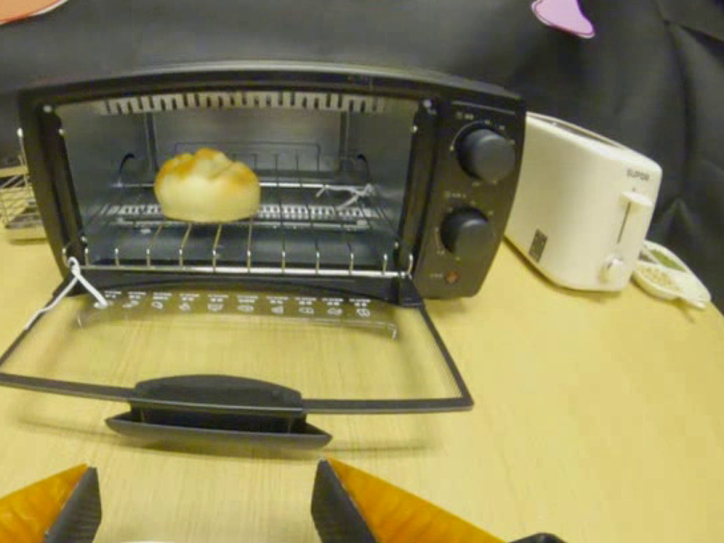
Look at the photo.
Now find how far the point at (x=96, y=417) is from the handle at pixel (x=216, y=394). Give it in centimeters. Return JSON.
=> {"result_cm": 8.7}
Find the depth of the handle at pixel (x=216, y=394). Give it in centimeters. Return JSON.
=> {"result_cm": 17.8}
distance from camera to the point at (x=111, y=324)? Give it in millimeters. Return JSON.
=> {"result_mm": 271}
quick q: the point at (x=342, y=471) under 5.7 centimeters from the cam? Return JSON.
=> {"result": false}
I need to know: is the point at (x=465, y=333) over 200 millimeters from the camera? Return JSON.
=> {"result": true}
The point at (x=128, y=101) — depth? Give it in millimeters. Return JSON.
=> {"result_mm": 219}
